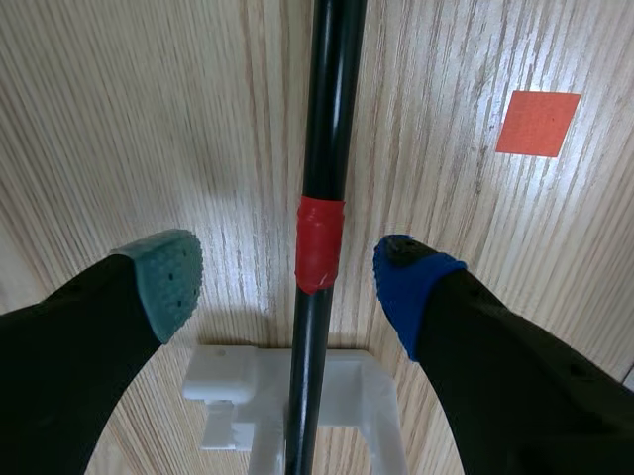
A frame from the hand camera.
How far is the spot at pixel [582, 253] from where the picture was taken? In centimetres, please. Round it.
The spot at pixel [582, 253] appears at a camera distance of 14 centimeters.

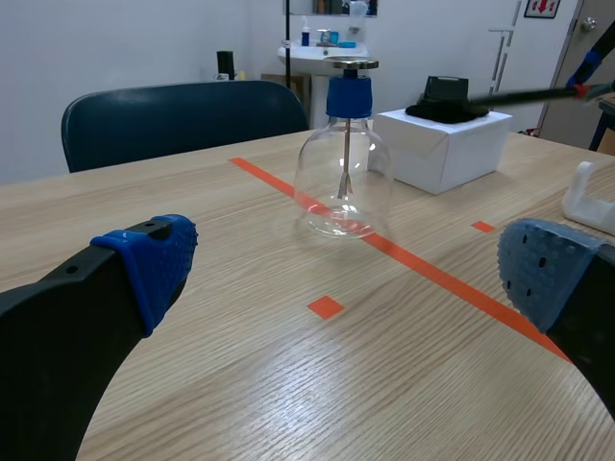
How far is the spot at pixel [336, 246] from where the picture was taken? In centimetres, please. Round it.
The spot at pixel [336, 246] appears at a camera distance of 34 centimeters.

